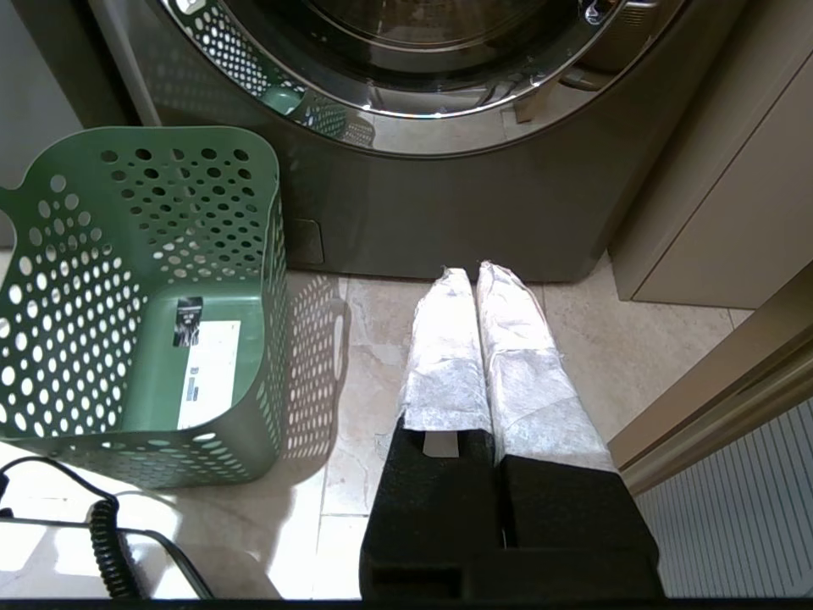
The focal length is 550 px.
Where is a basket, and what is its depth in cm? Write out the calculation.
Location: (54, 322)
Endpoints: (101, 128), (113, 477)
Apparent size = sqrt((113 - 101)**2 + (477 - 128)**2) = 349 px
Physical size ~ 39.7 cm
Depth = focal length * physical size / apparent size = 550 * 39.7 / 349 = 62.6 cm
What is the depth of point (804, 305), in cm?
40.0
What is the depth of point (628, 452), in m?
0.66
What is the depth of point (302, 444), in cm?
76.9
